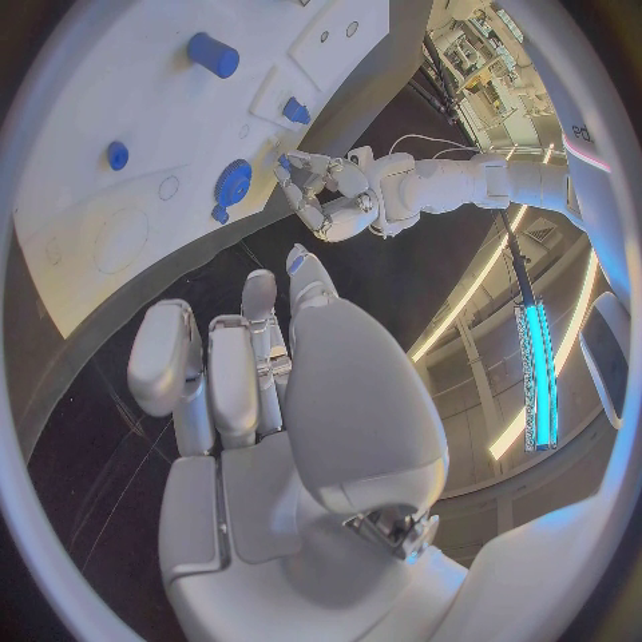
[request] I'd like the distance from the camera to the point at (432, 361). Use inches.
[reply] 101.3
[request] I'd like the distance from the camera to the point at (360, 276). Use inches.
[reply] 38.0
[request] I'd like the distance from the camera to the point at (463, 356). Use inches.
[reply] 86.0
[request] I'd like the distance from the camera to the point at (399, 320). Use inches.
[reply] 41.5
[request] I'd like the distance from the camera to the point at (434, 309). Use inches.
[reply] 39.6
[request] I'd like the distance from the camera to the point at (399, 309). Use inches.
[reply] 40.4
